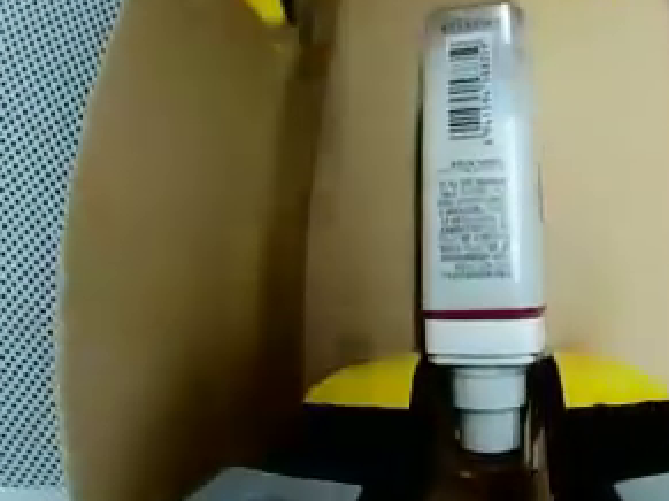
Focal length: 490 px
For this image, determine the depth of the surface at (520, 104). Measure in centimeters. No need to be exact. 11 cm.
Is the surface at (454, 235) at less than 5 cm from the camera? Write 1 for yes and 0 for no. 0
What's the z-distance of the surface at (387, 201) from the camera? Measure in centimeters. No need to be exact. 15 cm.
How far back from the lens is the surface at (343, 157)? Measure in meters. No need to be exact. 0.16 m.
